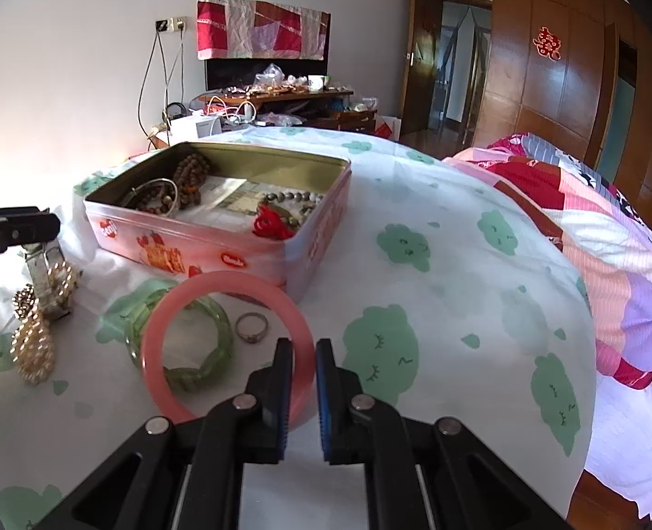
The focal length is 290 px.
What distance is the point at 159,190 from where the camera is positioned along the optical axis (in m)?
0.25

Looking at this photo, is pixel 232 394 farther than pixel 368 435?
Yes

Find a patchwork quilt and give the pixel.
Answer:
(588, 218)

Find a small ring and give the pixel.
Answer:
(253, 327)

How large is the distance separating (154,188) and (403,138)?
3210mm

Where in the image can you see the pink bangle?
[226,283]

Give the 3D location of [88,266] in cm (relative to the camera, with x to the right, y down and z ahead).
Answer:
(-19.5, 0.0, 17.4)

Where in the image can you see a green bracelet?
(216, 357)

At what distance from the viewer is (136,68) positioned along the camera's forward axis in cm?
91.8

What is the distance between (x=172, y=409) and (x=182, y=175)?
9.54 inches

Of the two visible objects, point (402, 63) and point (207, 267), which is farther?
point (402, 63)

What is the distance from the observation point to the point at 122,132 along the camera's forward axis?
1062mm

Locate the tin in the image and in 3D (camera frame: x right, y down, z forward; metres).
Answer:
(199, 246), at (-0.074, -0.011, 0.154)

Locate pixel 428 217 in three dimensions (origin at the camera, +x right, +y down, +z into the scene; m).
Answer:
(0.103, -0.048, 0.268)

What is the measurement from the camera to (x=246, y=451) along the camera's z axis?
58mm

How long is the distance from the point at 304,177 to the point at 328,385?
0.757 ft

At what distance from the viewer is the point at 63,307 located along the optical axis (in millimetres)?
131

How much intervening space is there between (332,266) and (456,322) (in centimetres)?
9.4

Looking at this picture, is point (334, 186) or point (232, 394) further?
point (334, 186)

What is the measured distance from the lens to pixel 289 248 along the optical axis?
0.471 feet

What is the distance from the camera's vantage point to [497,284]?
195 millimetres

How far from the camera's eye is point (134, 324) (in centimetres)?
13.7
